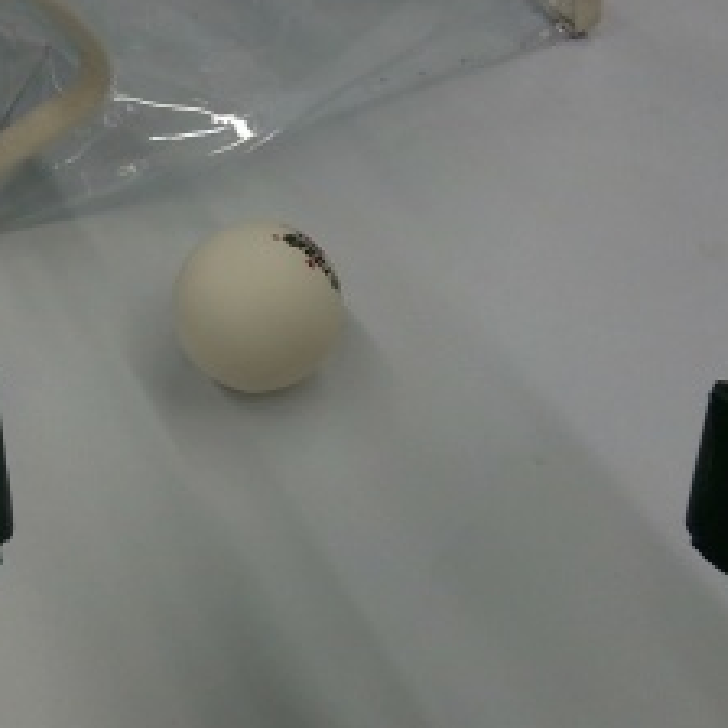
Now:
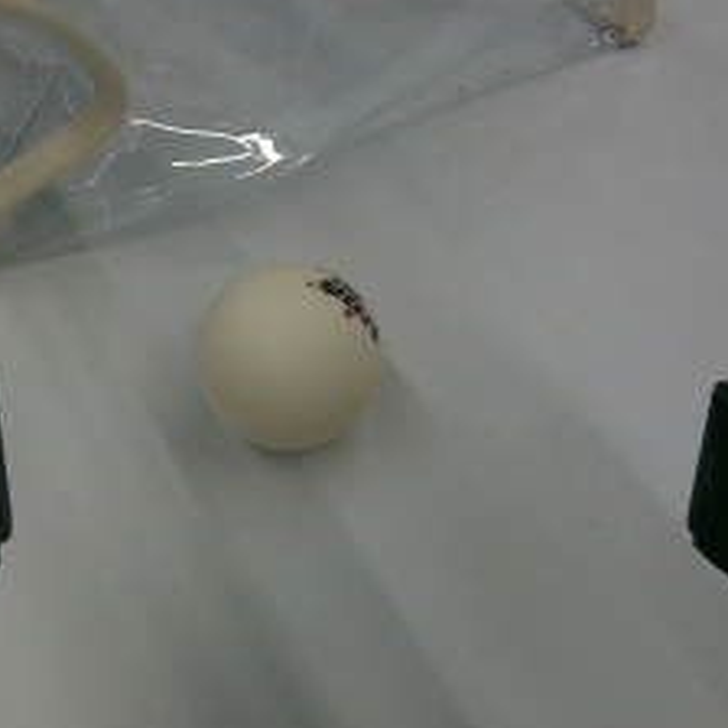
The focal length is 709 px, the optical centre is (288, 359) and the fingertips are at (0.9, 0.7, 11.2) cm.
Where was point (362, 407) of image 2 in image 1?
[325, 352]
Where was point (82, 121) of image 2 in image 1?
[68, 95]
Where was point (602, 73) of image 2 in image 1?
[554, 61]
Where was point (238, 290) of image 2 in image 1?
[210, 245]
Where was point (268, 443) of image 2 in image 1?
[241, 386]
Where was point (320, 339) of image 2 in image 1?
[285, 287]
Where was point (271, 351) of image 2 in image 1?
[241, 299]
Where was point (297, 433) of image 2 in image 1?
[265, 375]
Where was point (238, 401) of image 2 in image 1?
[213, 348]
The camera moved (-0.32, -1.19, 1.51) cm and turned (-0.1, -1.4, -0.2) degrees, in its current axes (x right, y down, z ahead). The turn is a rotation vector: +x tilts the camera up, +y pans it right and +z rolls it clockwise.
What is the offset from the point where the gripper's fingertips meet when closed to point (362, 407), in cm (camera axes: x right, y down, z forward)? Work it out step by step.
Match in image 1: (325, 352)
Lens distortion: small
Without the rotation = (325, 352) rotated by (0.1, 1.4, 0.2) degrees = (342, 351)
Shift in y = 351 − 407 = -56 px
Pixels from centre = 351 − 359 = -8 px
Depth = (focal length × move down − pixels from centre × move ahead) ÷ shift = (709 × (-1.19) − (-8) × 1.51) ÷ (-56) = (-843.71 − (-12.08)) ÷ (-56) = -831.63 ÷ (-56) = 14.9 cm
Right of the camera = (x − centre x) × depth ÷ focal length = (362 − 288) × 14.9 ÷ 709 = 1.6 cm
Down from the camera = (y − centre y) × depth ÷ focal length = (407 − 359) × 14.9 ÷ 709 = 1.0 cm
Offset = (right, down, depth) − fingertips = (1.6, 1.0, 14.9) − (0.9, 0.7, 11.2) = (0.7, 0.3, 3.7) cm
Between the fingers? no
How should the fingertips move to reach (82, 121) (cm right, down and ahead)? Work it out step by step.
Match in image 1: (68, 95)
Lens distortion: small
Without the rotation = (68, 95) rotated by (0.1, 1.4, 0.2) degrees = (88, 95)
Shift in y = 95 − 121 = -26 px
Pixels from centre = 95 − 359 = -264 px
Depth = (focal length × move down − pixels from centre × move ahead) ÷ shift = (709 × (-1.19) − (-264) × 1.51) ÷ (-26) = (-843.71 − (-398.64)) ÷ (-26) = -445.07 ÷ (-26) = 17.1 cm
Right of the camera = (x − centre x) × depth ÷ focal length = (82 − 288) × 17.1 ÷ 709 = -5.0 cm
Down from the camera = (y − centre y) × depth ÷ focal length = (121 − 359) × 17.1 ÷ 709 = -5.7 cm
Offset = (right, down, depth) − fingertips = (-5.0, -5.7, 17.1) − (0.9, 0.7, 11.2) = (-5.9, -6.4, 5.9) cm
Between the fingers? no
